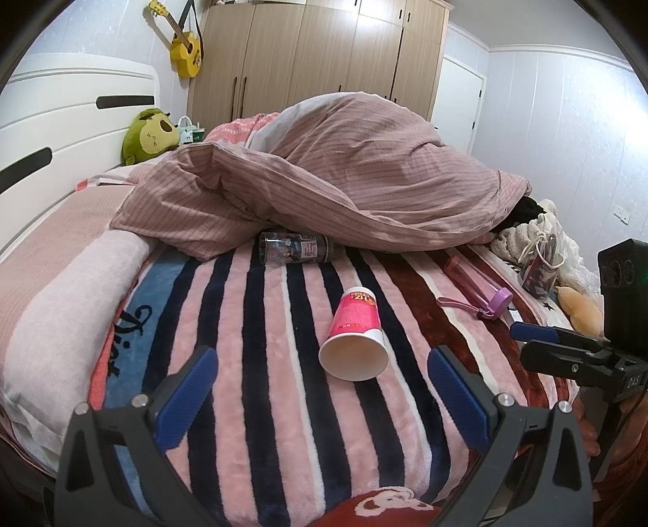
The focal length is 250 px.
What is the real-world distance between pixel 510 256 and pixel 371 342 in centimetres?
72.3

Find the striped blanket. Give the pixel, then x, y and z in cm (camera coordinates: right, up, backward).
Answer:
(259, 365), at (-7.9, -11.5, -29.0)

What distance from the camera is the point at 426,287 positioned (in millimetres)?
474

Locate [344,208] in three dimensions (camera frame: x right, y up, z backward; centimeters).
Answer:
(3.9, 11.7, -43.6)

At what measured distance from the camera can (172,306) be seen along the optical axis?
0.333 m

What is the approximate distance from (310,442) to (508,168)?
10.036 ft

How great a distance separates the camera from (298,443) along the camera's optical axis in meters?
0.219

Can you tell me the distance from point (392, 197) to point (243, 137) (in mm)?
447

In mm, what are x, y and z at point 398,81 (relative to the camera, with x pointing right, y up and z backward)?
(662, 1673, -1616)

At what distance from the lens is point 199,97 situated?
1.507m

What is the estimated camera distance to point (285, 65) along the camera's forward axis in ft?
4.822

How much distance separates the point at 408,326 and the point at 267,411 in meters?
0.255

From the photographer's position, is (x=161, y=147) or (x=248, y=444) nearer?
(x=248, y=444)

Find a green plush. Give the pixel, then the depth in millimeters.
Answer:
(150, 136), 737 millimeters

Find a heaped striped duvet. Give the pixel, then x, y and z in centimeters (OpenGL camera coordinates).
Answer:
(344, 182), at (5.0, 20.5, -53.5)

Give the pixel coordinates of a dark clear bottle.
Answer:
(295,248)

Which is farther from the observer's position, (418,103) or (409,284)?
(418,103)

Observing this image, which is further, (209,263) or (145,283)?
(209,263)

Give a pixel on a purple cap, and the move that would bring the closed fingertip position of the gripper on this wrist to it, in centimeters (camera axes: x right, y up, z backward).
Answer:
[499, 303], offset (34.6, -2.5, -26.1)

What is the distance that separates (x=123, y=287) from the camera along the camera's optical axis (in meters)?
0.286

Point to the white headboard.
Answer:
(60,109)

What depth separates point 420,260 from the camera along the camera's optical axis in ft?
1.882

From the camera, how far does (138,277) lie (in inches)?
14.14
